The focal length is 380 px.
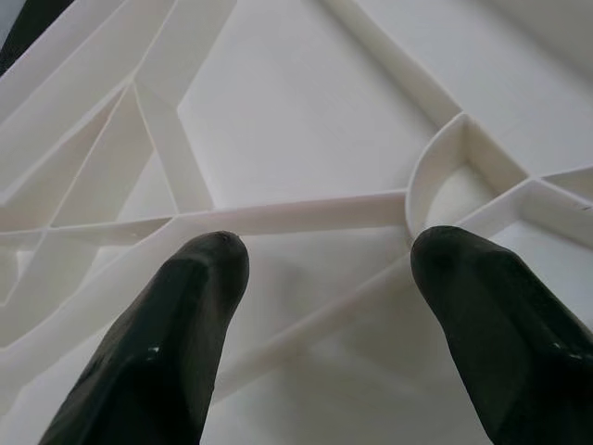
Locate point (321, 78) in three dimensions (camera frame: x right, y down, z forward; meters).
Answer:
(0.010, -0.063, 0.166)

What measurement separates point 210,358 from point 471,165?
100 millimetres

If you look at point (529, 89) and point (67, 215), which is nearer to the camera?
point (529, 89)

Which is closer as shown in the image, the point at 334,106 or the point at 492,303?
the point at 492,303

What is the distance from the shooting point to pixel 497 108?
123 millimetres

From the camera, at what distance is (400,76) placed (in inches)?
5.64

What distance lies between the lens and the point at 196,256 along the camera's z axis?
76 millimetres

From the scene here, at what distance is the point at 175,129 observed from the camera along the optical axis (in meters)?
0.191

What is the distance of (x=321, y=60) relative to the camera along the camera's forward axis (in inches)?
6.68

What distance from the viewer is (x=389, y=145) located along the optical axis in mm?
139

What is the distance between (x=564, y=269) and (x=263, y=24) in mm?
173

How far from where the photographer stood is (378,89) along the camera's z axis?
5.90 inches

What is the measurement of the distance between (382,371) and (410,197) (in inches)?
2.14

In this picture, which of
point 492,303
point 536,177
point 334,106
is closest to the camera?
point 492,303

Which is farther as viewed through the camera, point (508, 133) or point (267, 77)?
point (267, 77)

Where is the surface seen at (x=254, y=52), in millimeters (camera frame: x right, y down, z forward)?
(-23, -86, 192)

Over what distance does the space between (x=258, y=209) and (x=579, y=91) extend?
11.2cm

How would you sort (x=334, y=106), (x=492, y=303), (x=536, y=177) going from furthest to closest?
(x=334, y=106) > (x=536, y=177) > (x=492, y=303)

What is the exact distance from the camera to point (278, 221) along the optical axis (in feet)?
0.466

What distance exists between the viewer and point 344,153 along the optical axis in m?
0.148

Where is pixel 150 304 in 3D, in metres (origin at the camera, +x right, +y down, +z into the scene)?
(-0.025, 0.014, 0.063)

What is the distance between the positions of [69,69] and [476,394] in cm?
24.1
